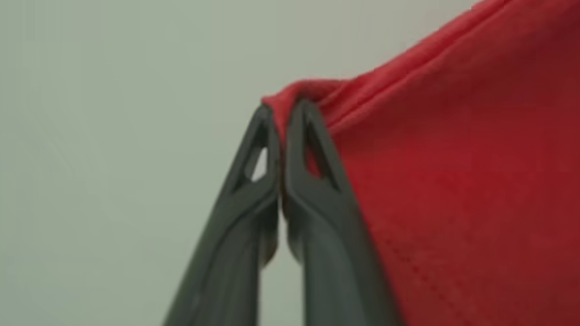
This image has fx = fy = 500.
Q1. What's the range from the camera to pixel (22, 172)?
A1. 0.374 m.

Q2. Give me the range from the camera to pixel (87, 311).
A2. 0.398 m.

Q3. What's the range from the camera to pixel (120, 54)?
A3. 0.379 m.

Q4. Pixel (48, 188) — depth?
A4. 0.379 m.

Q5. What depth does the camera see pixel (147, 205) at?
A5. 0.402 m.

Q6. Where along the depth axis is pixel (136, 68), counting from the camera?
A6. 0.382 m.

